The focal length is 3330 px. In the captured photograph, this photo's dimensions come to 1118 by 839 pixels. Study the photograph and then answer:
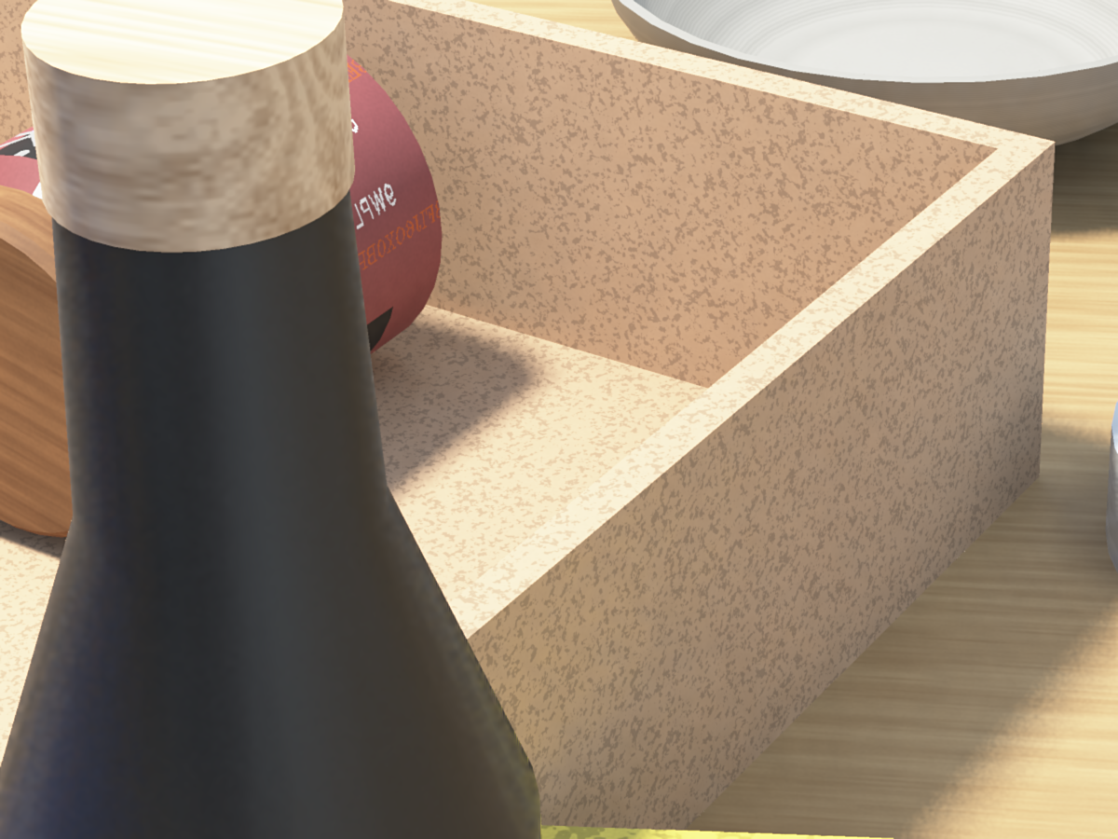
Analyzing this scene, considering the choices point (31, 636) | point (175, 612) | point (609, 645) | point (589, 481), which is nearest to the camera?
point (175, 612)

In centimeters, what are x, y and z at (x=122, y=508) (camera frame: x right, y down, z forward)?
(-4.2, 0.9, 32.3)

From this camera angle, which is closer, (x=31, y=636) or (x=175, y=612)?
(x=175, y=612)

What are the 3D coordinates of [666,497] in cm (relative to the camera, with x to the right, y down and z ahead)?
(1.7, 1.3, 53.9)

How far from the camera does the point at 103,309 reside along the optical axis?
313 millimetres

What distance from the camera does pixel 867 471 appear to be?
0.602m

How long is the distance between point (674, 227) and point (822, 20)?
7.45 inches

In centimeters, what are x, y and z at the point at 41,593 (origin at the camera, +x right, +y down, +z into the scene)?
(-10.0, 3.4, 64.3)

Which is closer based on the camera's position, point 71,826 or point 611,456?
point 71,826

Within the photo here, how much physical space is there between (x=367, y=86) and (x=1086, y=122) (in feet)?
0.597

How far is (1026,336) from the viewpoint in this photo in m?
0.648

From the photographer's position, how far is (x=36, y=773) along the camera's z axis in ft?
1.113

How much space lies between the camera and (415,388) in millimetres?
707

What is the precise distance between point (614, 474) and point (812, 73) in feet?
0.760

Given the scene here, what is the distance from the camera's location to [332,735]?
329 millimetres

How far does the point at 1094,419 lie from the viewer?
692 mm

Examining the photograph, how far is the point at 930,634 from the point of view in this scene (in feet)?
2.054

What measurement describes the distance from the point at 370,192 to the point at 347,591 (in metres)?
0.344

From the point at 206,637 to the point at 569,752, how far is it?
0.214 meters

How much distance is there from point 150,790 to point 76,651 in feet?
0.053

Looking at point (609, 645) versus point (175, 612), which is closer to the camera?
point (175, 612)

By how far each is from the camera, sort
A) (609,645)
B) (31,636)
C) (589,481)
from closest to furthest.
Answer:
1. (609,645)
2. (31,636)
3. (589,481)

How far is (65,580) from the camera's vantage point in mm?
336
